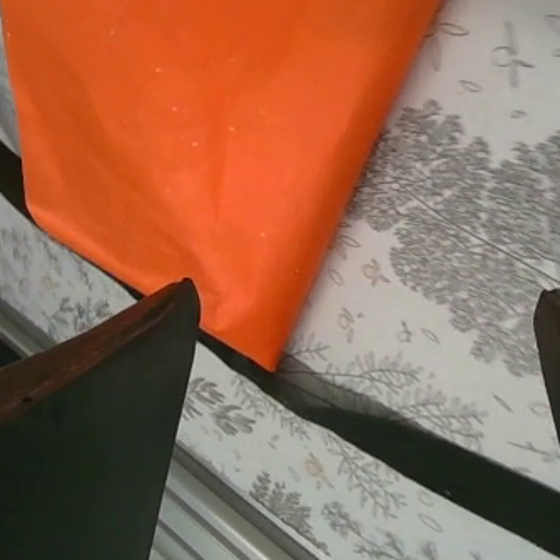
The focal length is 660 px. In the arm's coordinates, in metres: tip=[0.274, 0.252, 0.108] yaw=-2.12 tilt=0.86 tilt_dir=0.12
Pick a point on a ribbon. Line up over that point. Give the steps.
Ribbon: at (453, 462)
Spot straight below the gripper: (529, 223)
Offset right in the image ≈ -0.026 m
Offset up in the image ≈ -0.103 m
Image right, in the arm's axes = (cos(yaw), sin(yaw)) = (cos(-2.12), sin(-2.12)) = (-0.522, -0.853)
Image up, in the arm's axes = (-sin(yaw), cos(yaw)) = (0.853, -0.522)
Move = offset right · image right + offset up · image up = -0.026 · (-0.522, -0.853) + (-0.103) · (0.853, -0.522) = (-0.074, 0.076) m
New position = tip + move = (0.274, 0.252) + (-0.074, 0.076) = (0.200, 0.328) m
Length of the move = √((-0.074)² + 0.076²) = 0.106 m
Already lined up (within 0.02 m)? 0.106 ≥ 0.02, so no
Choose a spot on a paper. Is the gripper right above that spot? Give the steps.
Paper: at (219, 52)
Spot straight below the gripper: (529, 223)
Offset right in the image ≈ -0.103 m
Offset up in the image ≈ 0.057 m
Image right, in the arm's axes = (cos(yaw), sin(yaw)) = (cos(-2.12), sin(-2.12)) = (-0.522, -0.853)
Image up, in the arm's axes = (-sin(yaw), cos(yaw)) = (0.853, -0.522)
Move = offset right · image right + offset up · image up = -0.103 · (-0.522, -0.853) + 0.057 · (0.853, -0.522) = (0.102, 0.058) m
New position = tip + move = (0.274, 0.252) + (0.102, 0.058) = (0.376, 0.310) m
Length of the move = √(0.102² + 0.058²) = 0.117 m
Lined up (within 0.02 m)? 0.117 ≥ 0.02, so no
